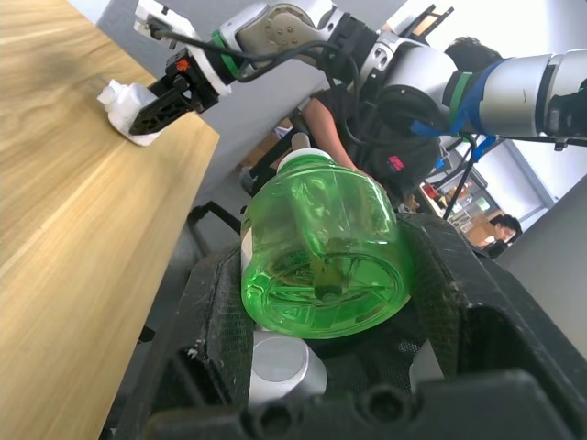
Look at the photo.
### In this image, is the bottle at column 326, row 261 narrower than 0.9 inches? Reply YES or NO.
NO

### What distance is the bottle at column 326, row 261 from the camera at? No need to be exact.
8 centimeters

